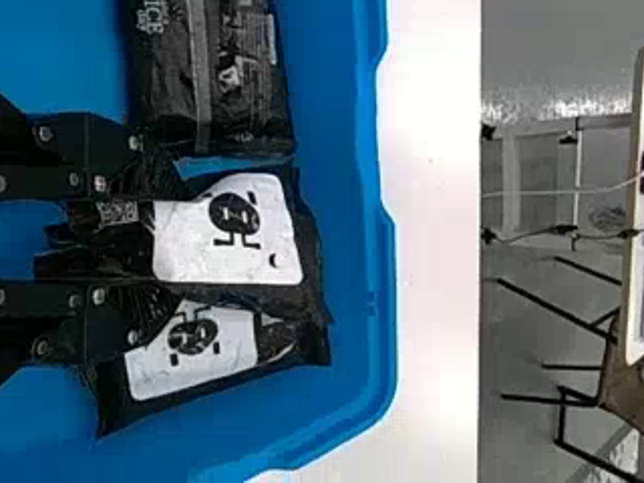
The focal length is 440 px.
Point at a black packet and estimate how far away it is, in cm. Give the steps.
Position in the image: (210, 91)
Endpoints: (131, 78), (284, 78)
Apparent size = 284 - 131 = 153 px
True size ≈ 7.7 cm
Distance from the camera = focal length × true size / apparent size = 440 × 7.7 / 153 = 22.1 cm
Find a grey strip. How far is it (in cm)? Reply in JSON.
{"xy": [200, 65], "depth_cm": 21.1}
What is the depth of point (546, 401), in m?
1.73
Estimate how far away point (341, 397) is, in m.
0.25
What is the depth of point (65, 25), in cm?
19.8
